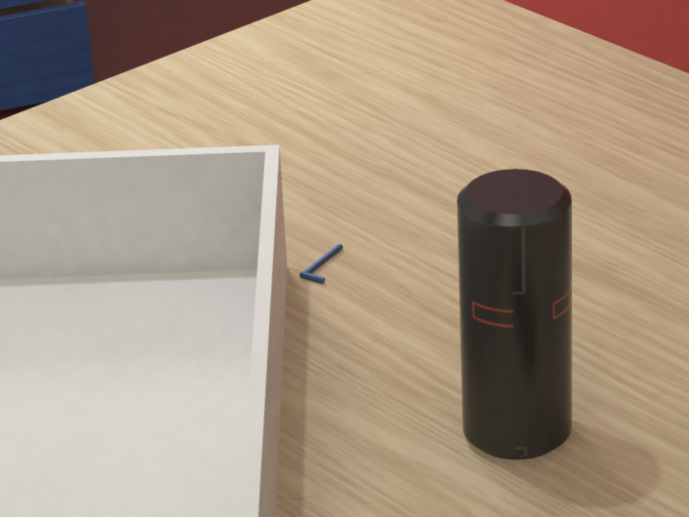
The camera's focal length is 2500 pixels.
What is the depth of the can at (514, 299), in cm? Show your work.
Physical size ≈ 14.0 cm
Opposite edges: (514, 169), (514, 459)
Size in pixels = 459 - 169 = 290 px
Distance = focal length · physical size / size in pixels = 2500 · 14.0 / 290 = 120.7 cm
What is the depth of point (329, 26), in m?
1.655
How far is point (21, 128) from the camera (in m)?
1.543
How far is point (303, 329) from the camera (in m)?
1.318
